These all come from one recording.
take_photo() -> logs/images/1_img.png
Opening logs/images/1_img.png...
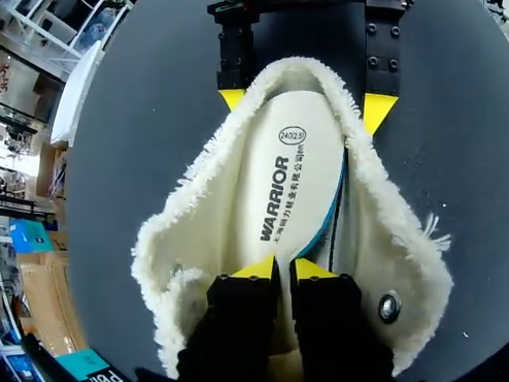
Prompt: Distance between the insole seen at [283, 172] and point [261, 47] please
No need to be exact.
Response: Straight line: 14 centimeters.

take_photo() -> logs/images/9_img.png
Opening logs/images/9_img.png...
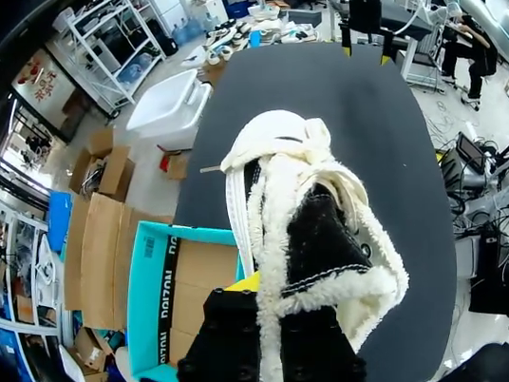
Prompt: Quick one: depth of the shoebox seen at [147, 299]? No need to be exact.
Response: Roughly 32 centimeters from the viewpoint.

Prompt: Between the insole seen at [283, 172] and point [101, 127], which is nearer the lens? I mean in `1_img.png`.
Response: The nearer one is the insole seen at [283, 172].

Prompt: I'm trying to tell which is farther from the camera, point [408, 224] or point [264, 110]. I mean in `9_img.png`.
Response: point [264, 110]

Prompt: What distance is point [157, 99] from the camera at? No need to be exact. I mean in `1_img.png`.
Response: Looks like 21 centimeters.

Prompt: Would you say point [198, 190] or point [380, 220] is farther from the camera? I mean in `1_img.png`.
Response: Point [198, 190] is deeper.

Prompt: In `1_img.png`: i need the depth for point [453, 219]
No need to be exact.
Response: Close to 10 centimeters.

